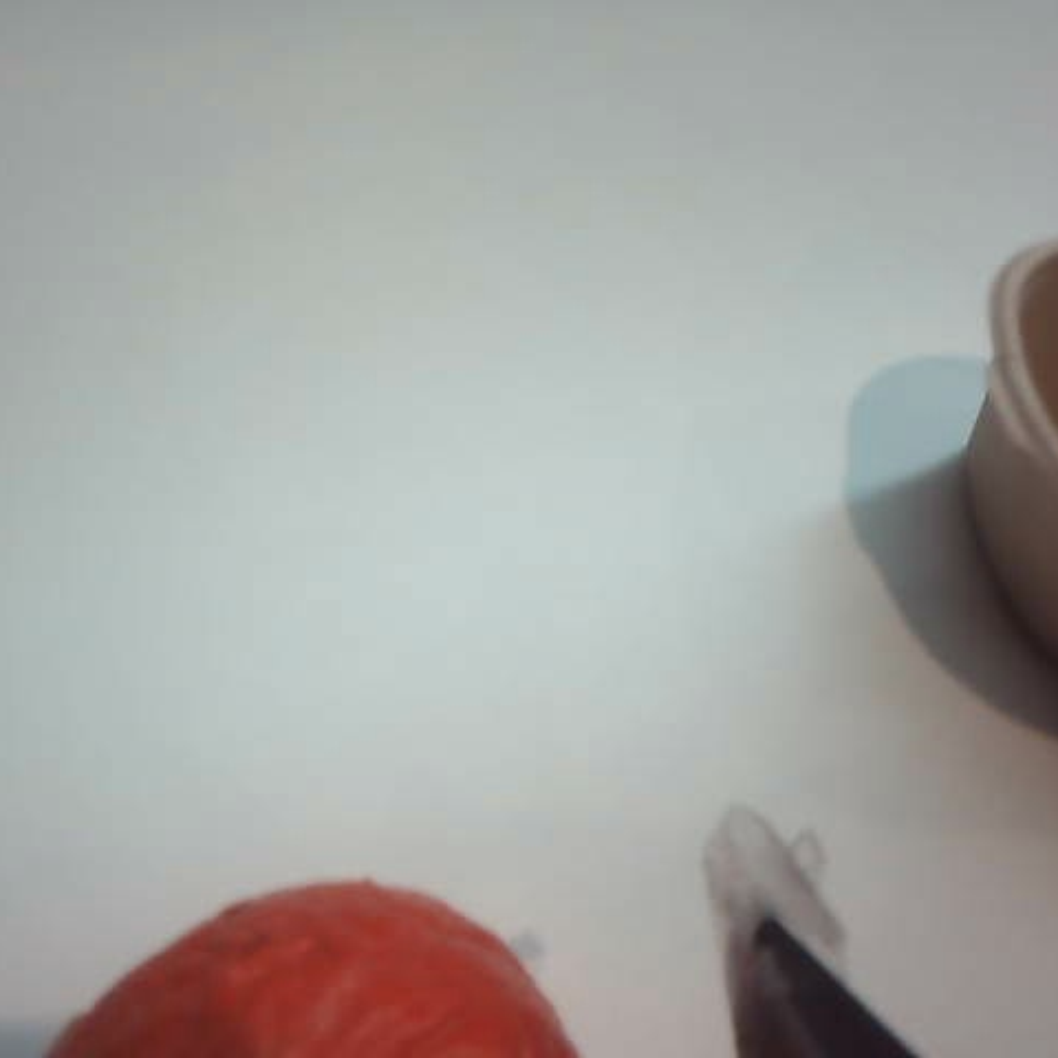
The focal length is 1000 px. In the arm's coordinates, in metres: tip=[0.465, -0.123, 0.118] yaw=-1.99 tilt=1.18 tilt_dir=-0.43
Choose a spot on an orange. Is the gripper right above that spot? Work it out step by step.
Orange: pixel (327, 979)
Going straight down, the gripper lands at: (335, 982)
Offset right in the image ~ 0.000 m
Offset up in the image ~ 0.000 m
Image right, in the arm's axes = (cos(yaw), sin(yaw)) = (cos(-1.99), sin(-1.99)) = (-0.407, -0.913)
Image up, in the arm's axes = (-sin(yaw), cos(yaw)) = (0.913, -0.407)
Move = offset right * image right + offset up * image up = 0.000 * (-0.407, -0.913) + 0.000 * (0.913, -0.407) = (0.000, 0.000) m
Target = tip + move = (0.465, -0.123) + (0.000, 0.000) = (0.465, -0.123) m
Length of the move = sqrt(0.000**2 + 0.000**2) = 0.000 m
Lined up (within 0.02 m)? 0.000 < 0.02, so yes
